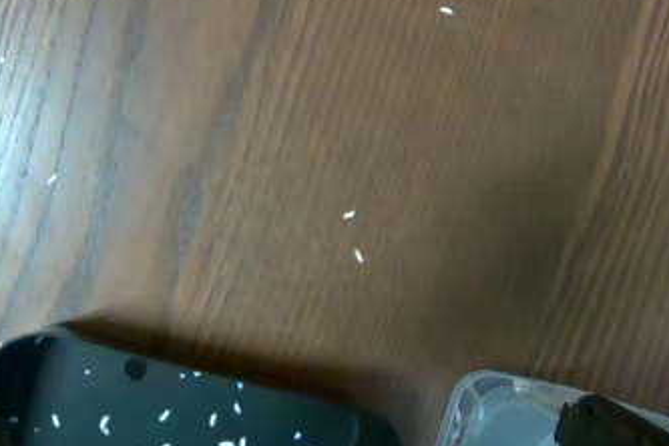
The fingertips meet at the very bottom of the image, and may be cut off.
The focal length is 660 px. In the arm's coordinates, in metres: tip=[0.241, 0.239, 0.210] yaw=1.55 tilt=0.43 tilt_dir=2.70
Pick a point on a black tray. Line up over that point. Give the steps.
Black tray: at (238, 404)
Going straight down, the gripper lands at: (190, 244)
Error right in the picture ≈ 0.023 m
Error up in the picture ≈ -0.079 m
Picture right, in the arm's axes = (cos(yaw), sin(yaw)) = (cos(1.55), sin(1.55)) = (0.021, 1.000)
Picture up, in the arm's axes = (-sin(yaw), cos(yaw)) = (-1.000, 0.021)
Move = error right × picture right + error up × picture up = 0.023 × (0.021, 1.000) + (-0.079) × (-1.000, 0.021) = (0.079, 0.021) m
Target = tip + move = (0.241, 0.239) + (0.079, 0.021) = (0.320, 0.260) m
Distance to move = √(0.079² + 0.021²) = 0.082 m
Lined up already (within 0.02 m)? 0.082 ≥ 0.02, so no
